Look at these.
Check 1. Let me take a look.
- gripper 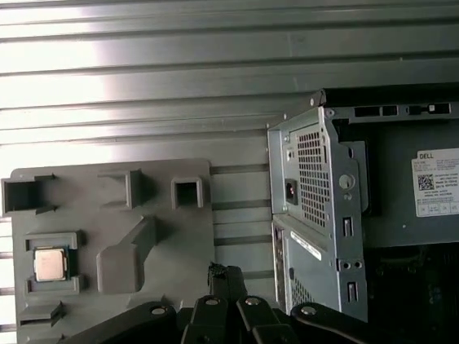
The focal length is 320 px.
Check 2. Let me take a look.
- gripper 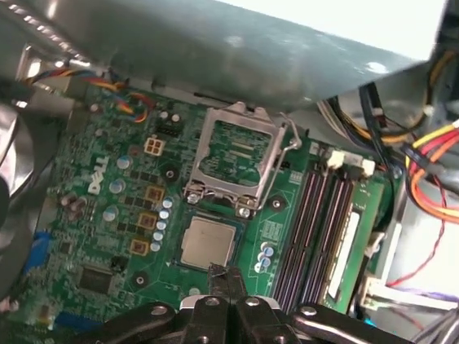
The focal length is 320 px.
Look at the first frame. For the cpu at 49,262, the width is 3 centimetres.
